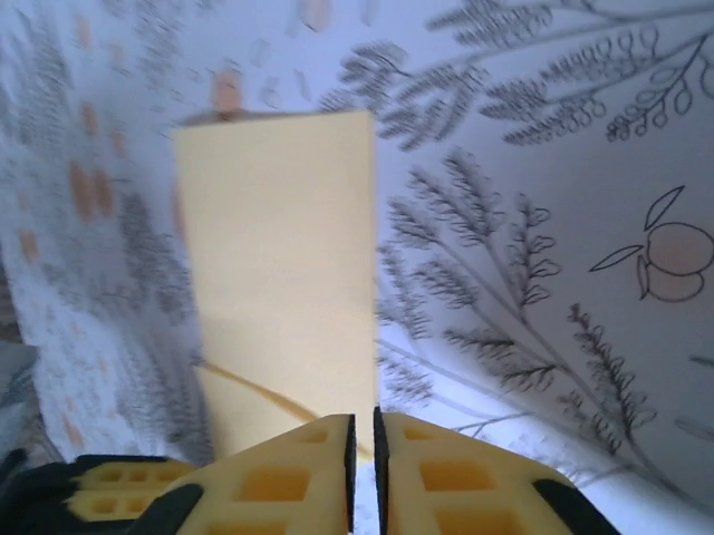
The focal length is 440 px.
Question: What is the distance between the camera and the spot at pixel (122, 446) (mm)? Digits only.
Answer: 337

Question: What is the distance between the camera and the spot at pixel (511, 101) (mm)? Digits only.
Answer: 84

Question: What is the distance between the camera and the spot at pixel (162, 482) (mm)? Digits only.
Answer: 194

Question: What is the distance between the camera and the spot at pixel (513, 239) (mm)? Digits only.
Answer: 89

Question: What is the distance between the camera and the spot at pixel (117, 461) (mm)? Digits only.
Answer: 200

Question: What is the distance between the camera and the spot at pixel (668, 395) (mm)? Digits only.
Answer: 76

